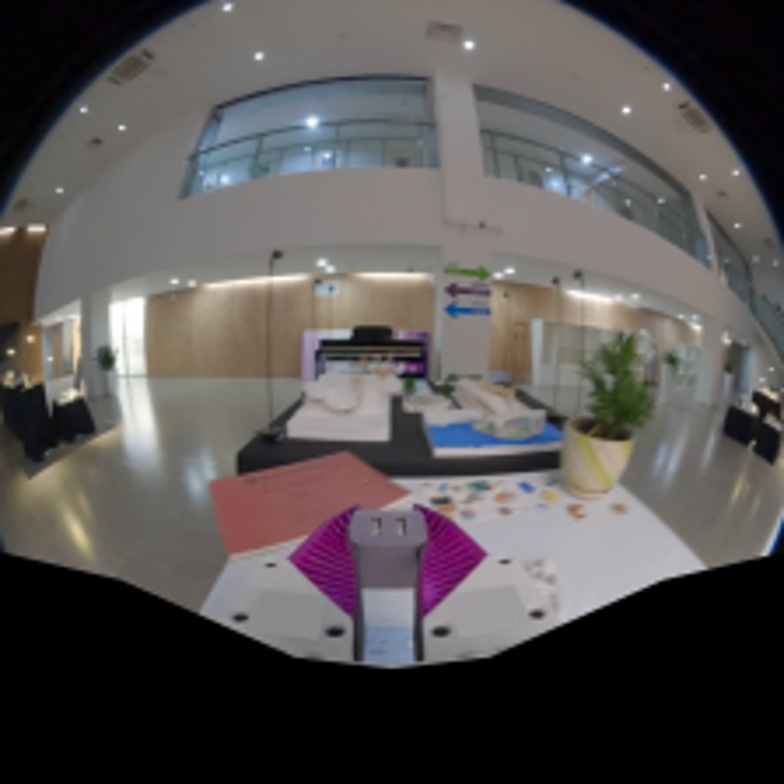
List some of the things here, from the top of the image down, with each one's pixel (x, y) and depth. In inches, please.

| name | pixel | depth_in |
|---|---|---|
| directional arrow sign | [453, 309] | 138.5 |
| blue folder | [460, 435] | 36.8 |
| potted green plant | [600, 446] | 19.5 |
| red paper folder | [281, 505] | 21.2 |

